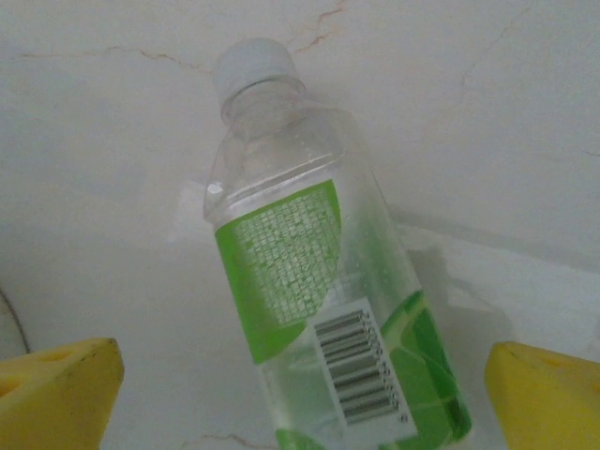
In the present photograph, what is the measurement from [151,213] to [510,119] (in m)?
0.16

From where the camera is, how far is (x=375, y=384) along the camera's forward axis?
0.09 metres

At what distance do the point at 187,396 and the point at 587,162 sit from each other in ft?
0.61

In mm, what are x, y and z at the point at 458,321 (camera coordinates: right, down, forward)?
(61, 36, 139)

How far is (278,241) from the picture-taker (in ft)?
0.33

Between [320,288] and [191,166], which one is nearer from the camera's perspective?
[320,288]

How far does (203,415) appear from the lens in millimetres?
161

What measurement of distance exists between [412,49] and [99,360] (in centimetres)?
16.1

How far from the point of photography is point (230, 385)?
16.0 centimetres

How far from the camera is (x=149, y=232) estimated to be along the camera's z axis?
18.1 cm

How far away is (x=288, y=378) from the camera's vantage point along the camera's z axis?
96mm

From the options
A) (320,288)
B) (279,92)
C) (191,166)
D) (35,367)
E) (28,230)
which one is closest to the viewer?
(35,367)

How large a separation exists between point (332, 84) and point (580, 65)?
0.10 metres

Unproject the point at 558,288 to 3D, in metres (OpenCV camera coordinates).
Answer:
(0.094, 0.023, 0.131)

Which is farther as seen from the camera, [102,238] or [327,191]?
[102,238]

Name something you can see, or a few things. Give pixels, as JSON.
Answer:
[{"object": "clear green-labelled bottle", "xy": [319, 310]}]

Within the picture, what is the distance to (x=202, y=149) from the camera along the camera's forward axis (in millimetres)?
179

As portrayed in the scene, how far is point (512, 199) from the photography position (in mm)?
139
